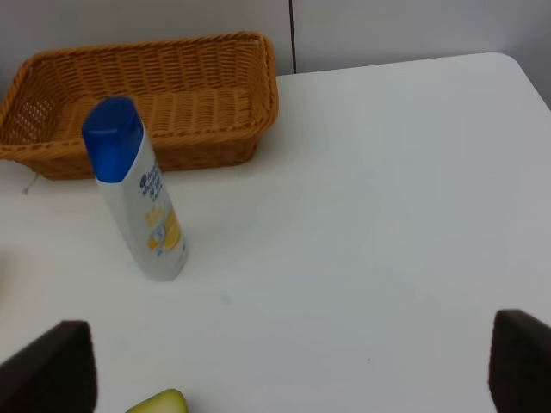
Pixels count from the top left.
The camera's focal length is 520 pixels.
In this image, the depth of the tube @ 139,194 is roughly 0.391 m.
The tube @ 139,194 is roughly 0.046 m across.
